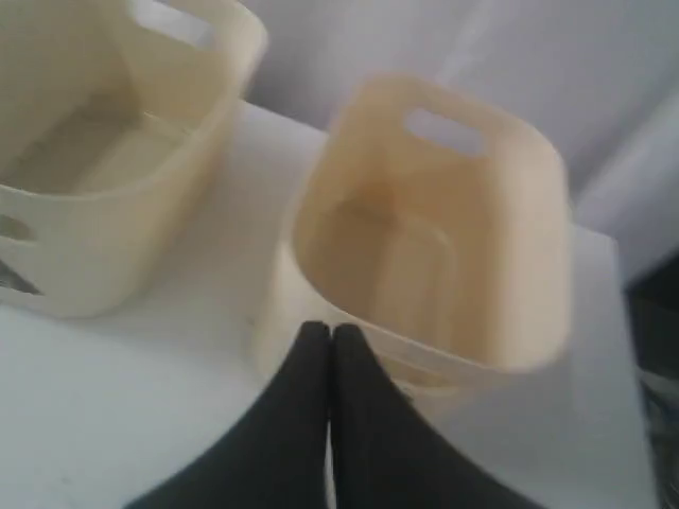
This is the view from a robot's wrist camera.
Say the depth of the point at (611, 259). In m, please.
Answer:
0.613m
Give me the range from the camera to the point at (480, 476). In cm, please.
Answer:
6.2cm
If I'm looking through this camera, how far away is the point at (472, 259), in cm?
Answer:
49.4cm
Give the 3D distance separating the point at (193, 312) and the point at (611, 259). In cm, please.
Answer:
47.5cm
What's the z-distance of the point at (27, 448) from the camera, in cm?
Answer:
33.0cm
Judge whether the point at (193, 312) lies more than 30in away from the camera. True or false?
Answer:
false
